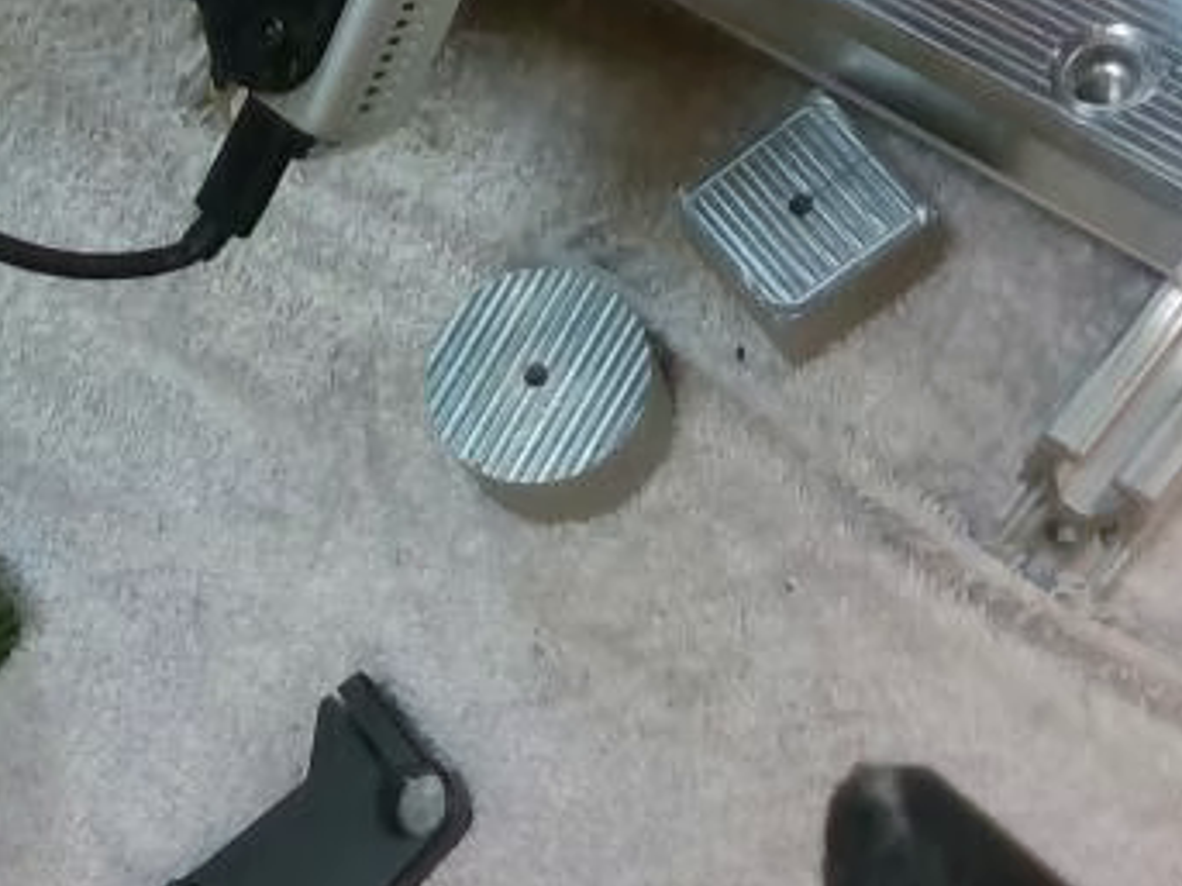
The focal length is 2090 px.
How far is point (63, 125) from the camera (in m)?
0.546
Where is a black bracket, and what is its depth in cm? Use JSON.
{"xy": [377, 811], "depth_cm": 44.4}
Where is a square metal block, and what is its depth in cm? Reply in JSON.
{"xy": [804, 222], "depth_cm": 44.1}
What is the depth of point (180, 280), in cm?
51.8
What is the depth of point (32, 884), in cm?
47.5
